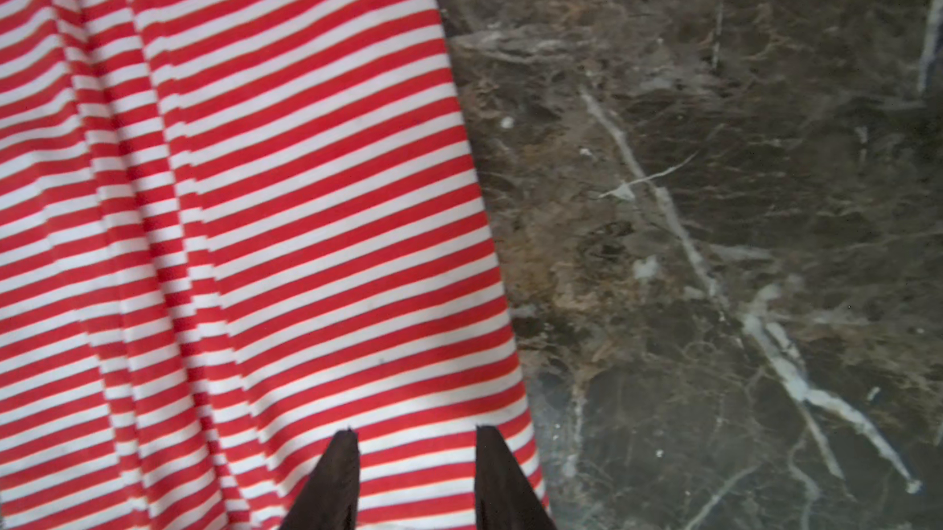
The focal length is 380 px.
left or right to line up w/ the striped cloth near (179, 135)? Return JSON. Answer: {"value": "left"}
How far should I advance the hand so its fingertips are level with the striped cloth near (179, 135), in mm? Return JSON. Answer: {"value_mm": 73}
